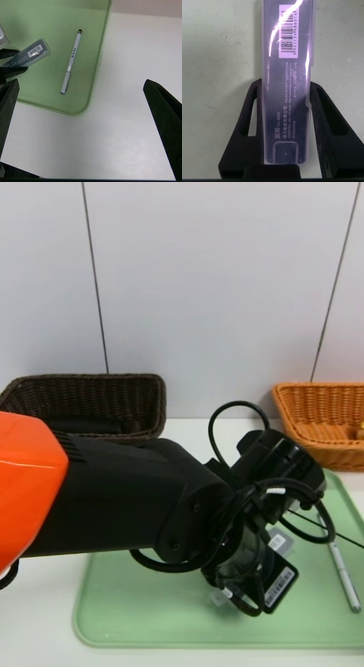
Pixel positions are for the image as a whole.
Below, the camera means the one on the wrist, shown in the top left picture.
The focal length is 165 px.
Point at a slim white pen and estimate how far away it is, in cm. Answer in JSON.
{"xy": [70, 61], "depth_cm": 34.1}
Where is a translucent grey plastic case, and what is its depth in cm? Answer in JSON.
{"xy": [30, 54], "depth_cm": 35.4}
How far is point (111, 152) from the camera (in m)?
0.315
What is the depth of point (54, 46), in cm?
35.8
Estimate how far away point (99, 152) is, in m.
0.320
